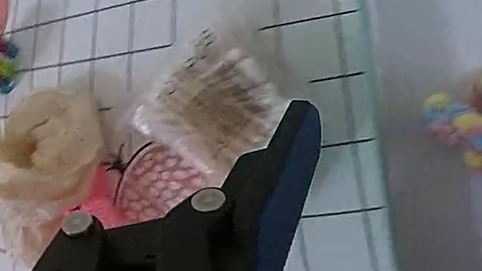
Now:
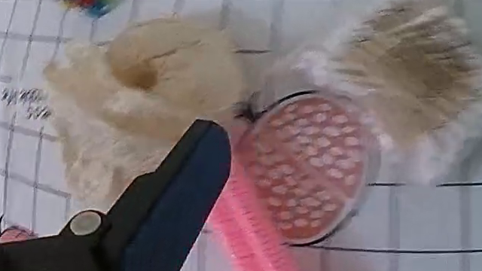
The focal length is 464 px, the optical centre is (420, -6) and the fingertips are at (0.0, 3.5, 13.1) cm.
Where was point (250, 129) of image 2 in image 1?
[121, 179]
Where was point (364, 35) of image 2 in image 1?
[173, 86]
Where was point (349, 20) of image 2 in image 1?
[164, 73]
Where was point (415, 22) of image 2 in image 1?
[215, 68]
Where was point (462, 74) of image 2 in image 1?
[256, 115]
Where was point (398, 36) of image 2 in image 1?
[202, 83]
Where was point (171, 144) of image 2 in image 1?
[51, 202]
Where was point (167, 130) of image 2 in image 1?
[41, 191]
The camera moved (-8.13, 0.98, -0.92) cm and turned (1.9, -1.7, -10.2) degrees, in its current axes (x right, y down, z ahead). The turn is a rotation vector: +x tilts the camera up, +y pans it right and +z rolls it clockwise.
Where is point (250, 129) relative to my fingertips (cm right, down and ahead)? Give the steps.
In image 1: (121, 179)
Lens distortion: too large to triangulate
Depth ~ 19.4 cm
Right of the camera ~ -7.7 cm
Down from the camera ~ 6.1 cm
Offset = (right, down, depth) - fingertips = (-7.7, 6.1, 19.4) - (0.0, 3.5, 13.1) = (-7.7, 2.6, 6.3) cm
Is that point where the fingertips would close? no
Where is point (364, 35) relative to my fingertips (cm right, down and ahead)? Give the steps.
In image 1: (173, 86)
Lens distortion: too large to triangulate
Depth ~ 18.2 cm
Right of the camera = (x - centre x) * depth / focal length = (364 - 420) * 18.2 / 464 = -2.2 cm
Down from the camera = (y - centre y) * depth / focal length = (35 - (-6)) * 18.2 / 464 = 1.6 cm
Offset = (right, down, depth) - fingertips = (-2.2, 1.6, 18.2) - (0.0, 3.5, 13.1) = (-2.2, -1.9, 5.1) cm
Is that point where the fingertips would close? no
